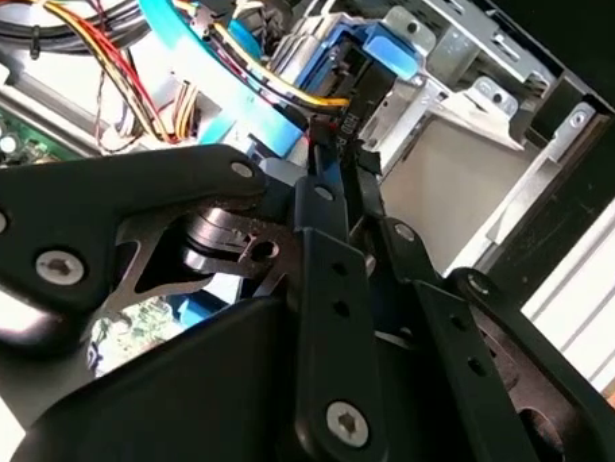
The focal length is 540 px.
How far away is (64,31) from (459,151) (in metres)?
0.19

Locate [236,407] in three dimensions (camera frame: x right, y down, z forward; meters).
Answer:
(-0.009, 0.023, 0.070)

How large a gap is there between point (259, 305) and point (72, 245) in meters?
0.03

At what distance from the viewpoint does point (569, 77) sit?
0.16 m

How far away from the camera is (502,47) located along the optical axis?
0.16 meters

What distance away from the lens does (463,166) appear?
245 millimetres

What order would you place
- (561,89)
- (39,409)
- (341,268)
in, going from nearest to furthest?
1. (39,409)
2. (341,268)
3. (561,89)

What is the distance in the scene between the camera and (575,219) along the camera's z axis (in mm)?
171

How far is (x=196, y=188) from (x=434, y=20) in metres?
0.11

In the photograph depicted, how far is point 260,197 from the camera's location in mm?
111

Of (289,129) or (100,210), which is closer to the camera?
(100,210)

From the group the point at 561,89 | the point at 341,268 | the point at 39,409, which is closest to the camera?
the point at 39,409

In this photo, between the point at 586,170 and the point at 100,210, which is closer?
the point at 100,210

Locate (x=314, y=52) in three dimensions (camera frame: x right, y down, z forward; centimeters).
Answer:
(0.2, -5.8, 17.0)

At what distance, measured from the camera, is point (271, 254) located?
11.2 centimetres

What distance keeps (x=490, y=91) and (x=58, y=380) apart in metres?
0.15

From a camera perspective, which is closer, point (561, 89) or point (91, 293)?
point (91, 293)

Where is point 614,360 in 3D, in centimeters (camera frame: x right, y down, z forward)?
(24.1, 10.1, 42.4)

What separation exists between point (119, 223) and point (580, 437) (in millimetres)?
86

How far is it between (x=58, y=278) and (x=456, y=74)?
0.472 feet

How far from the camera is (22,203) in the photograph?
0.248ft

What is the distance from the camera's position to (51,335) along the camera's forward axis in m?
0.07

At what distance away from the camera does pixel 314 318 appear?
0.262 ft
